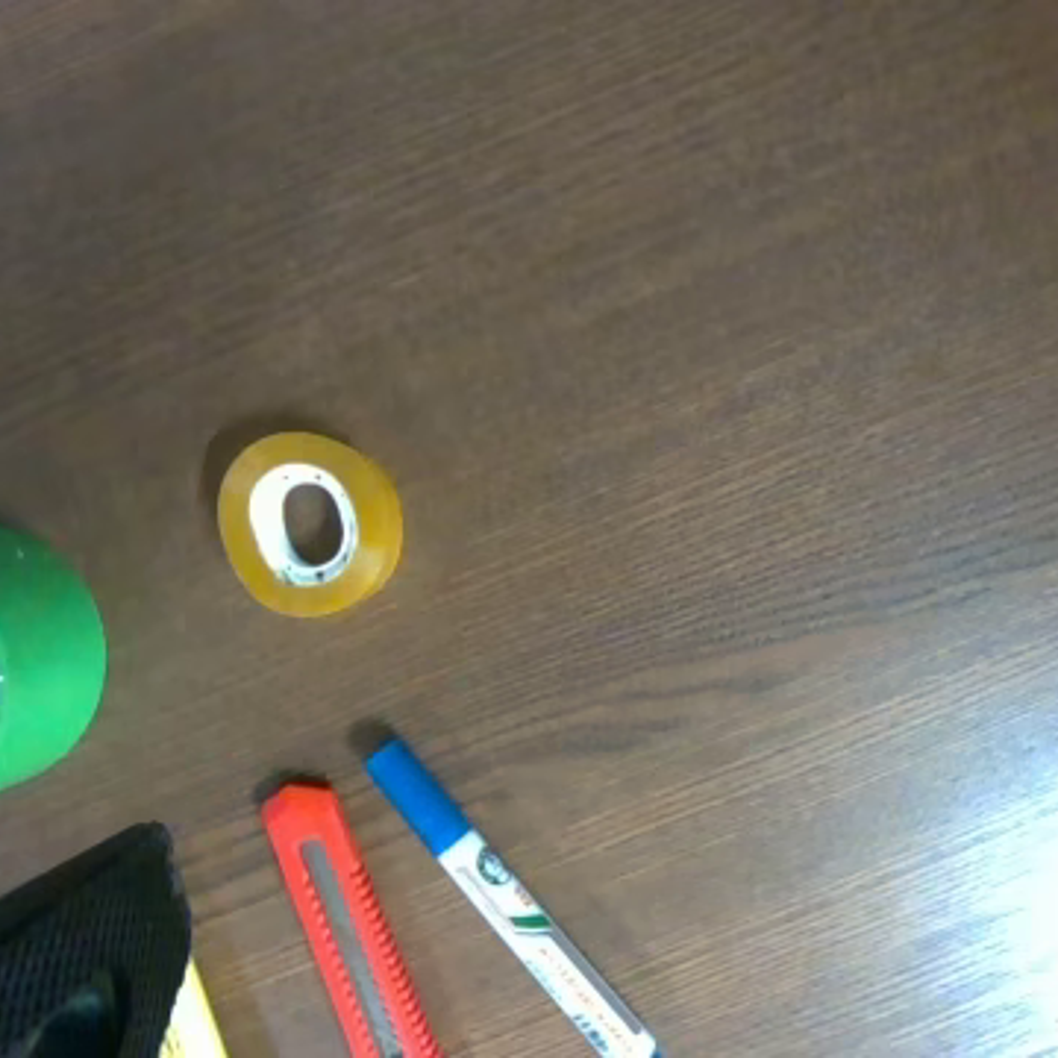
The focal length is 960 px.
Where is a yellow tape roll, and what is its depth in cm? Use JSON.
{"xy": [307, 589], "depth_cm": 29.4}
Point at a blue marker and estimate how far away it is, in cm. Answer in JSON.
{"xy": [521, 924], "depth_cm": 30.2}
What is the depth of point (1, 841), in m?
0.313
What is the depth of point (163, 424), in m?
0.312
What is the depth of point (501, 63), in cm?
31.2
